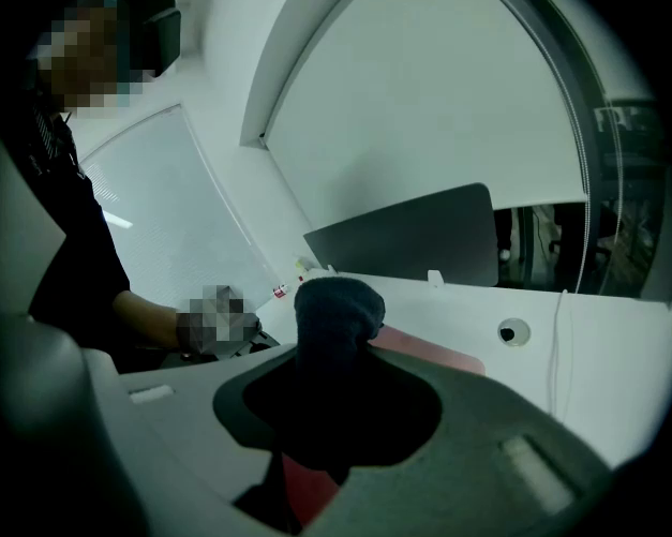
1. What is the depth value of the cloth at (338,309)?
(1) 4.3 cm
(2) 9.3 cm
2
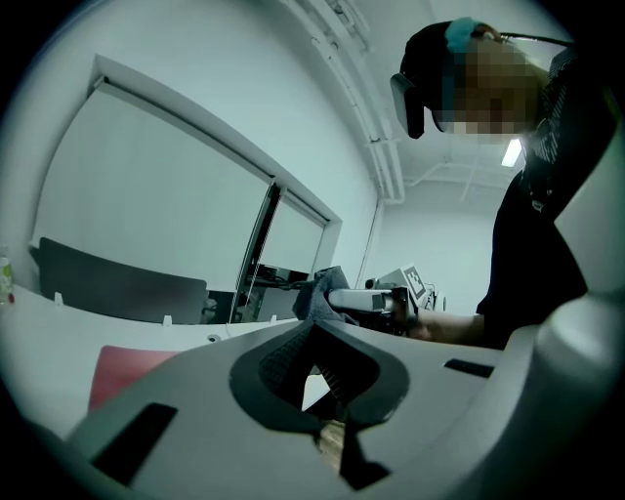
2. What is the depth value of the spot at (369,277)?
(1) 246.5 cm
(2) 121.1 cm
1
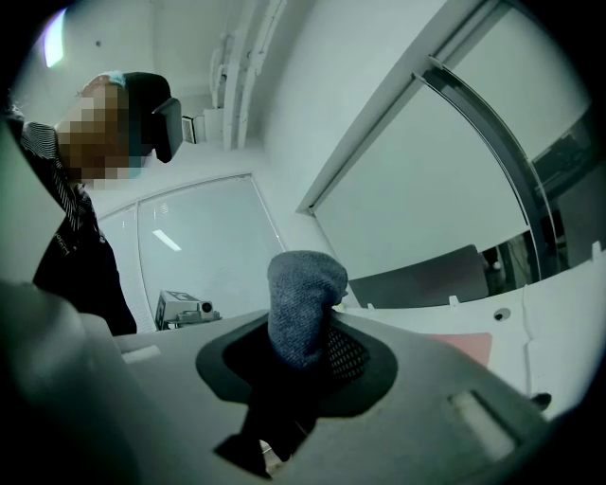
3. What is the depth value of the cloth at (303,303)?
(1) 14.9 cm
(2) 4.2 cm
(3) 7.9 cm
3
